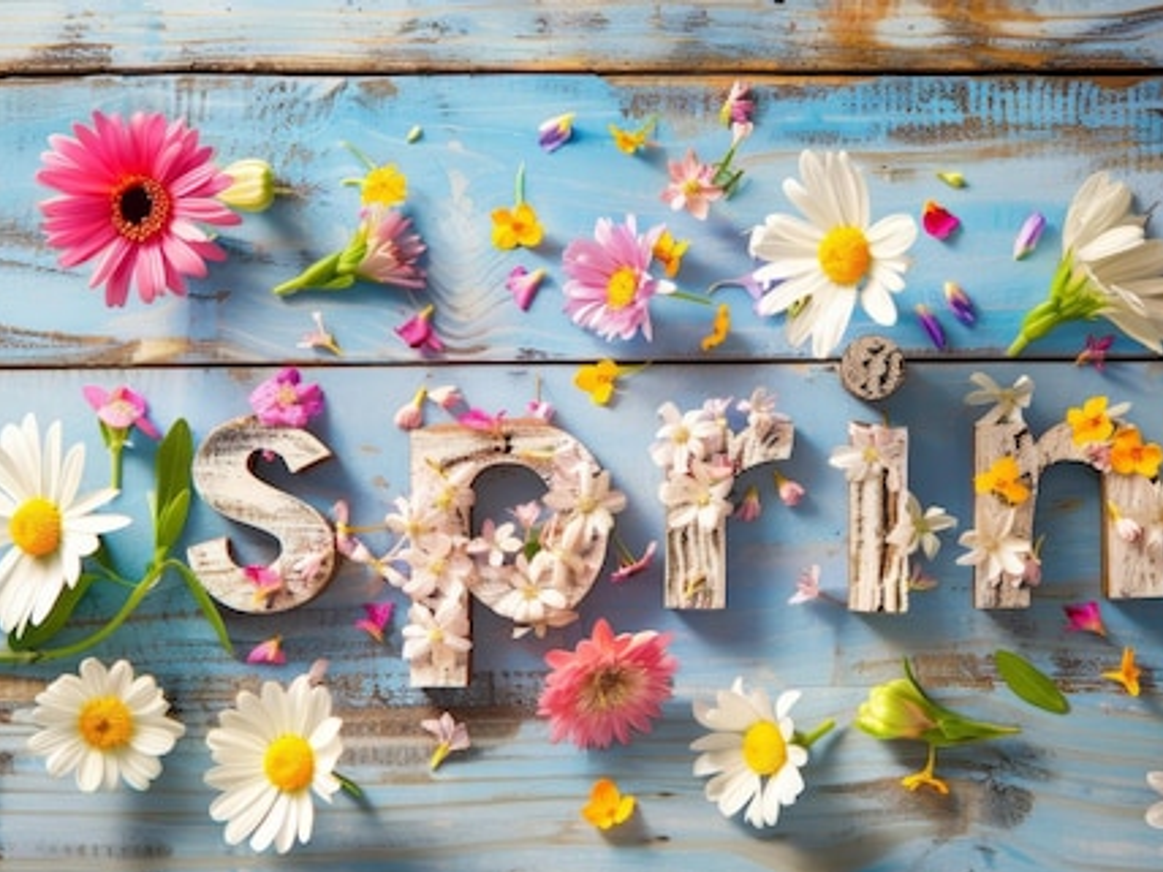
<question>Quick one: depth of the green stem @ (77, 645) (meters)?</question>
<answer>0.623</answer>
<question>Compute the depth of the pink gerbera daisy @ (134, 205) in camera coordinates. Report lengths in meters.</question>
<answer>0.610</answer>
<question>What is the depth value of the spot at pixel (110, 704) (meters)?</question>
<answer>0.612</answer>
<question>Can you tell how far the spot at pixel (707, 161) is from the camera (meters)?</question>
<answer>0.632</answer>
<question>For this image, determine the depth of the spot at pixel (433, 702). Report lengths in meters.</question>
<answer>0.629</answer>
